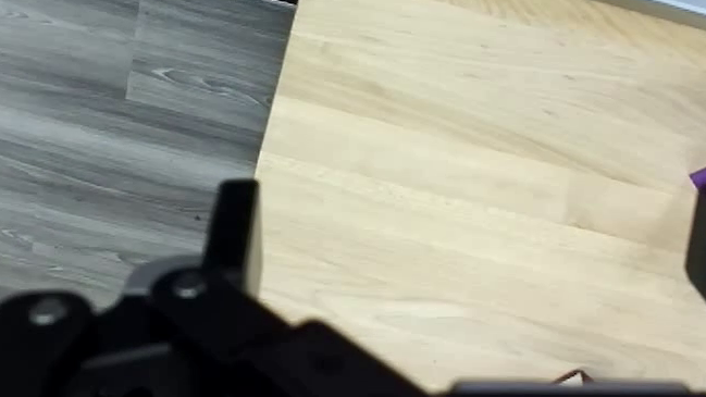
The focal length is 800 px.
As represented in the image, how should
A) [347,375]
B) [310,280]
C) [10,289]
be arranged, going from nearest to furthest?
[347,375], [310,280], [10,289]

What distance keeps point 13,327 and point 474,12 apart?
1.270 feet

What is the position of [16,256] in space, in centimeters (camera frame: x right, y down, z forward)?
(-71.5, 12.1, 169.3)

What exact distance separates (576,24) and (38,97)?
1240 millimetres

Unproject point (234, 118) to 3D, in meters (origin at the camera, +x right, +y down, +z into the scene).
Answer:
(-0.222, -0.151, 1.480)

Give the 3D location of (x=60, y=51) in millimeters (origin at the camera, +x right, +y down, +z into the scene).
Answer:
(-527, -264, 1404)

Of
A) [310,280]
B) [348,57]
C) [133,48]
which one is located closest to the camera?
[348,57]

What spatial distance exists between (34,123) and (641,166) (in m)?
1.270

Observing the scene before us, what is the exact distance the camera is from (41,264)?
170.8 centimetres

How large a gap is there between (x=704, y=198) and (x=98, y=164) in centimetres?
150.4

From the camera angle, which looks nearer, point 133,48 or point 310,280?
point 310,280

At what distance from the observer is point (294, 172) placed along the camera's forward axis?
20.42 inches

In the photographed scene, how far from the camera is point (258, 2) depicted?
1.343 m

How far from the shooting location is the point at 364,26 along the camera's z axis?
0.459 metres

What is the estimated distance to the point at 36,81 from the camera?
144.2cm

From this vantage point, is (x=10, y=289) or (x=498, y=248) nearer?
(x=498, y=248)

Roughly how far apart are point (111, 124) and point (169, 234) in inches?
10.83

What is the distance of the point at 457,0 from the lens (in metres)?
0.449

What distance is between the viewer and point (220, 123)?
148.7 cm

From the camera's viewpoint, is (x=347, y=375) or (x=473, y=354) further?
(x=473, y=354)

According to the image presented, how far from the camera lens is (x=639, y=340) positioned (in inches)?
23.32

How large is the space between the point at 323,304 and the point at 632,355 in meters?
0.228

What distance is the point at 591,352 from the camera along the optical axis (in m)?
0.601
